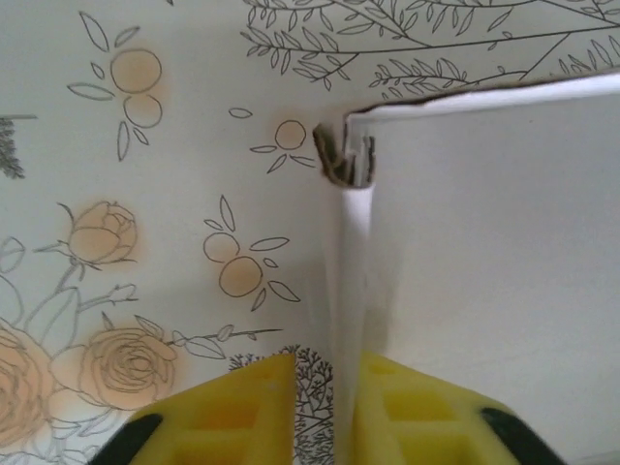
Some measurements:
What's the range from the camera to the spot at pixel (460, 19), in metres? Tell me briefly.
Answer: Estimated at 0.104m.
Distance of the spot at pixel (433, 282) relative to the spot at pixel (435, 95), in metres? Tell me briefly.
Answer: Straight line: 0.054m.
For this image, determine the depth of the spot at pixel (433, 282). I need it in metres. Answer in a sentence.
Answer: That's 0.114m.
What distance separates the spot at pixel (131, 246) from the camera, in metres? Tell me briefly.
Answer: Approximately 0.104m.
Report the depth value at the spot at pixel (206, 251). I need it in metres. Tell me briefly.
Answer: Estimated at 0.107m.
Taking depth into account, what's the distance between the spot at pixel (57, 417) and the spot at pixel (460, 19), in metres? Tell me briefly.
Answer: Around 0.162m.
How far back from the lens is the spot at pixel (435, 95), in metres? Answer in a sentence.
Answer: The depth is 0.106m.
